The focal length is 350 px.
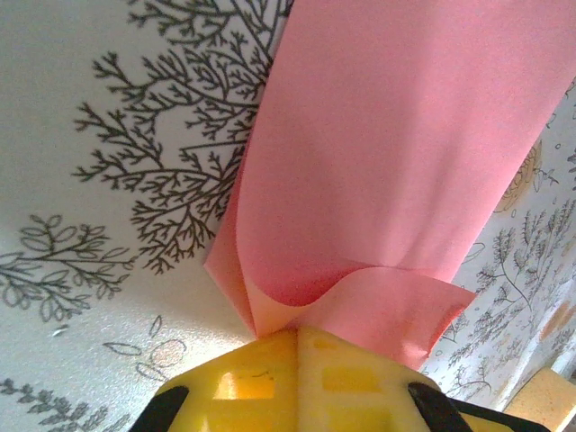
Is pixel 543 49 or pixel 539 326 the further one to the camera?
pixel 539 326

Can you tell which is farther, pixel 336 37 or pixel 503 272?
pixel 503 272

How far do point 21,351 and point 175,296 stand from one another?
0.081 feet

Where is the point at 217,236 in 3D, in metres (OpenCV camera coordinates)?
(-0.014, 0.004, 0.066)

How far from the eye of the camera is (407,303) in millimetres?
116

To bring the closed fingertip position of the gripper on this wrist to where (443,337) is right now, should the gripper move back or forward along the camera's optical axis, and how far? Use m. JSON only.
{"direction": "forward", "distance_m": 0.061}

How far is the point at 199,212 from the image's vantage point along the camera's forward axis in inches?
2.43

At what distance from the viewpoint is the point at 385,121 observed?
7.9 cm

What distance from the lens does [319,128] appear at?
69 millimetres

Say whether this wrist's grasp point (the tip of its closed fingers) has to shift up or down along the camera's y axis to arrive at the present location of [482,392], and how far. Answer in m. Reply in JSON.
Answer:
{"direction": "down", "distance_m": 0.091}

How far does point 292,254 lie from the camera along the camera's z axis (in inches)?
3.15

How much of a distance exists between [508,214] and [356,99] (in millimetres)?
99

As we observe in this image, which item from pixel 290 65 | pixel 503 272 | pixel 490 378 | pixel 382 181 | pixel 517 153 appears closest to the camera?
pixel 290 65

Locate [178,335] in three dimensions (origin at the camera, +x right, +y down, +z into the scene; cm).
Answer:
(-2.3, 2.4, 7.1)

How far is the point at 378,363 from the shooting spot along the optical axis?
0.230 feet

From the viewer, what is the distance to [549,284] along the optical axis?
8.61 inches

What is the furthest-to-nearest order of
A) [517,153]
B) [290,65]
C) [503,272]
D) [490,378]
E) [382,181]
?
1. [490,378]
2. [503,272]
3. [517,153]
4. [382,181]
5. [290,65]

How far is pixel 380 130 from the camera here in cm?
7.9

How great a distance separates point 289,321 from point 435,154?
2.29 inches

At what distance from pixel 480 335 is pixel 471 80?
0.486 feet

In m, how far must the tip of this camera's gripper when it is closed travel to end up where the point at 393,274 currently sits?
0.036

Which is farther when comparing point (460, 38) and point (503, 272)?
point (503, 272)

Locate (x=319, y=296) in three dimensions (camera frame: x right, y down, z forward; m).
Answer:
(0.007, 0.021, 0.092)

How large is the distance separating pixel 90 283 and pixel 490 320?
0.194m

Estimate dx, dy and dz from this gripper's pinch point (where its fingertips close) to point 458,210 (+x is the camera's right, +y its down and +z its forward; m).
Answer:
(0.051, -0.036, 0.017)

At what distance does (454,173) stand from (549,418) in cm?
34.2

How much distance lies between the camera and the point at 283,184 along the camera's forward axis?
0.232 feet
